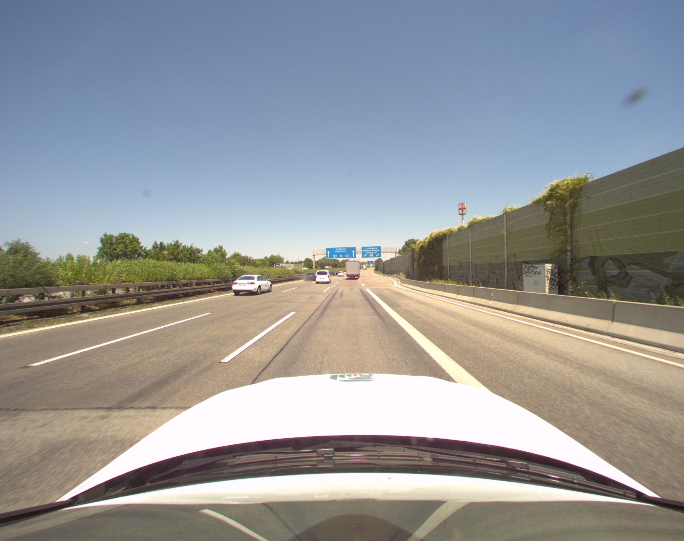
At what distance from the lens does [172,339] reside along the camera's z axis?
6.61 metres

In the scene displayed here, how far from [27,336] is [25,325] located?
1.35 meters

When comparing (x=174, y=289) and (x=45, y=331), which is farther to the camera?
(x=174, y=289)

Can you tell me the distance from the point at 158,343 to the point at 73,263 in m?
8.23

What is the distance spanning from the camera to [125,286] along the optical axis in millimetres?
12212

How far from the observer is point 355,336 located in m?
6.46

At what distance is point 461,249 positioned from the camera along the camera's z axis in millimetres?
19297

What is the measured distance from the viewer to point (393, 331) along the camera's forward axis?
6.97 meters

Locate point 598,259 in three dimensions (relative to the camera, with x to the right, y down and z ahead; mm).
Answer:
(8571, -356, 8702)

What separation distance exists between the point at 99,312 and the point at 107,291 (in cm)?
87

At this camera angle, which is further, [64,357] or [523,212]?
[523,212]

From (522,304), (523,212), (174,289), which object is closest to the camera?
(522,304)

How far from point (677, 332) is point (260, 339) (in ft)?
28.0

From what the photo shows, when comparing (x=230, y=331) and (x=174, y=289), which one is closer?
(x=230, y=331)

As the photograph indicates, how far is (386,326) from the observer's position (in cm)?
765

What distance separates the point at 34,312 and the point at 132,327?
3159 millimetres

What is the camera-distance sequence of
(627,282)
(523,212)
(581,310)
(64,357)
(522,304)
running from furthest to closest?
(523,212), (522,304), (627,282), (581,310), (64,357)

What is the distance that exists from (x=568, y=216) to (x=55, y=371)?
14.7 metres

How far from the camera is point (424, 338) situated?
6.12 m

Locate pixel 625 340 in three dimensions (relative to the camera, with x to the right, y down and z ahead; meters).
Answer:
(6.20, 1.51, 5.68)

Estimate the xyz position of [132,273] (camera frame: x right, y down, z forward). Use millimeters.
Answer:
(-10391, 181, 13579)

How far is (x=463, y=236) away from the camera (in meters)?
18.8

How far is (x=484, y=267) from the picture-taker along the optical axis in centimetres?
1618
